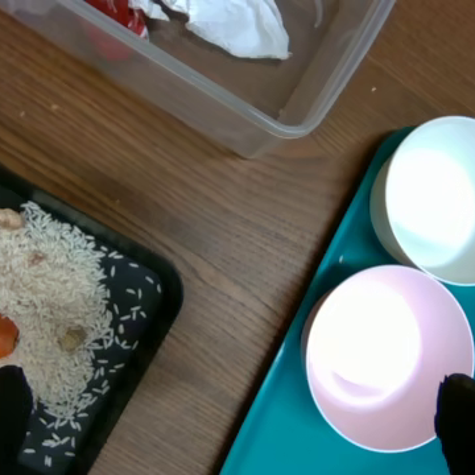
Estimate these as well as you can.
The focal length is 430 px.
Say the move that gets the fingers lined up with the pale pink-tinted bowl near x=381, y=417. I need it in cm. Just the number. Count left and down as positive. [-10.6, +17.8]
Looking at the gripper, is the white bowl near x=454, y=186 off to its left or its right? right
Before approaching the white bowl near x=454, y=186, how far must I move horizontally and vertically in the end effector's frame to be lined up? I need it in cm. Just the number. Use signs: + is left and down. [-17.8, +4.2]
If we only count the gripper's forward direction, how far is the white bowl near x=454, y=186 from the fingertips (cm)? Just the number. 26.0
